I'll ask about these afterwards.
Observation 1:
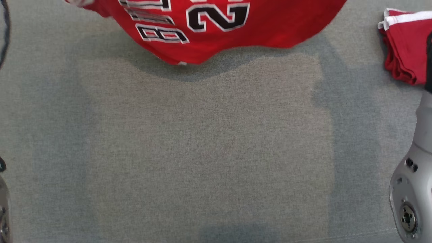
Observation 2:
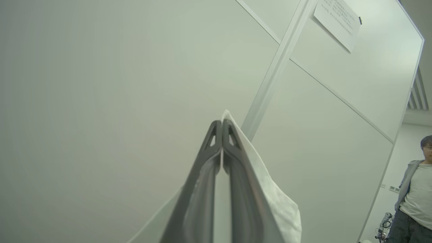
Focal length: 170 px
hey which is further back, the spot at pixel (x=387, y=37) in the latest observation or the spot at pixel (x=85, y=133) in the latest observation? the spot at pixel (x=387, y=37) in the latest observation
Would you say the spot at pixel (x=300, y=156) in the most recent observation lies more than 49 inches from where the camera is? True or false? false
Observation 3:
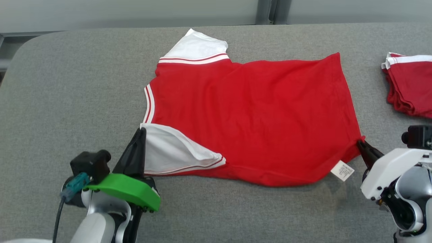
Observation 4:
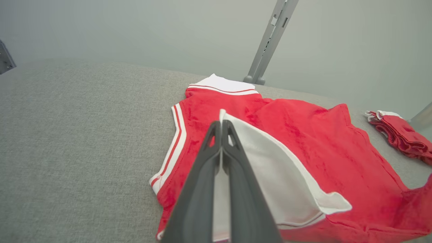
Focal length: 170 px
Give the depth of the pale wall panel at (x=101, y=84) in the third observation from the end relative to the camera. about 16.6 inches
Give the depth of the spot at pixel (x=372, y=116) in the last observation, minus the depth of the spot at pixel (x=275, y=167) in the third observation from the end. -8.9 inches
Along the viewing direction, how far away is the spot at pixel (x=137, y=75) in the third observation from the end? about 18.0 inches
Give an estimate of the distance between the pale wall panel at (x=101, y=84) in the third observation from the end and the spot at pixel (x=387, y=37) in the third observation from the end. about 52.3 inches
